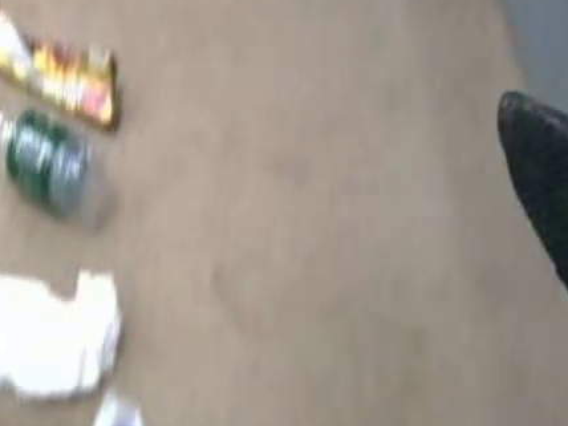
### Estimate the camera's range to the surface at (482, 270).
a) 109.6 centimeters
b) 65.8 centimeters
b)

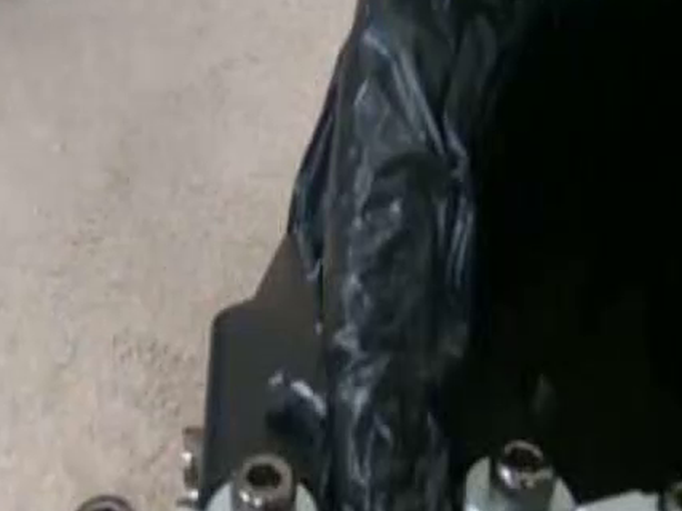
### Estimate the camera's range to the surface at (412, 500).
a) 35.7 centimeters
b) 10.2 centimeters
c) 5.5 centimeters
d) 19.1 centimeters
b)

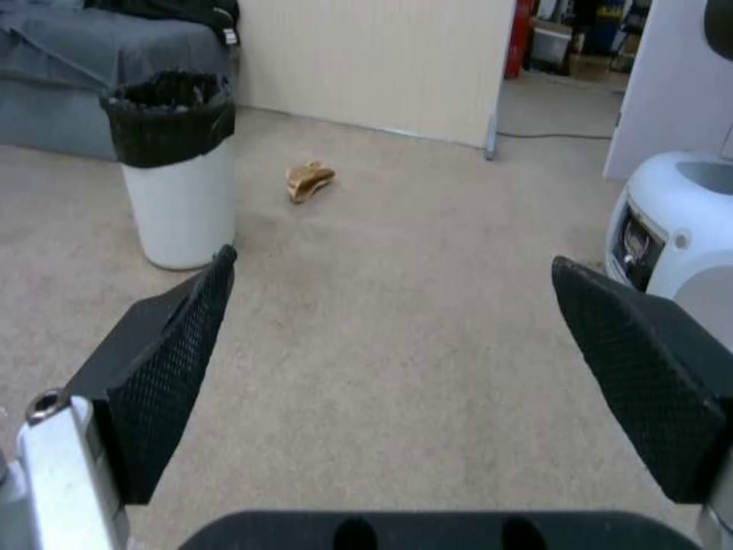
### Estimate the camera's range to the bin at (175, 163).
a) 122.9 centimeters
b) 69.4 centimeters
b)

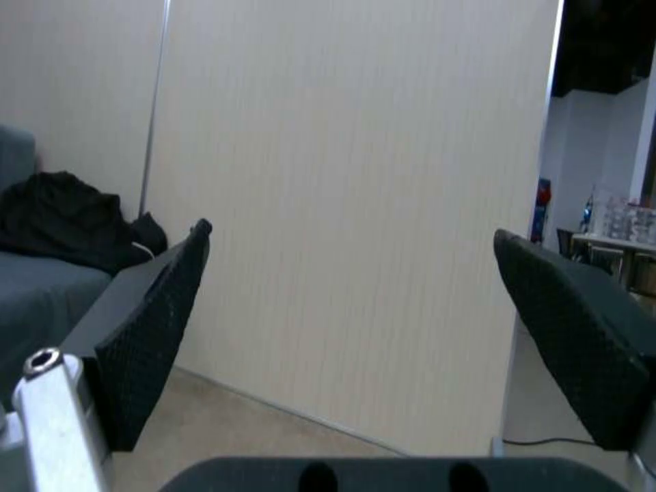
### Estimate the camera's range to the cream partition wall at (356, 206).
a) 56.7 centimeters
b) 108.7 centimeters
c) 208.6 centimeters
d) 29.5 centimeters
b)

